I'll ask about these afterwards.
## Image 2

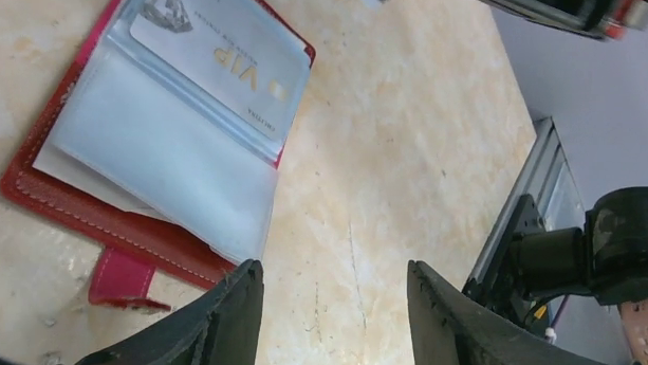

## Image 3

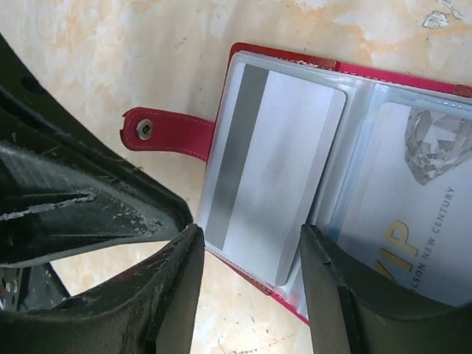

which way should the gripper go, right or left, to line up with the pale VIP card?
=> Right.
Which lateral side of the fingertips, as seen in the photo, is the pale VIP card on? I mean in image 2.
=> Left.
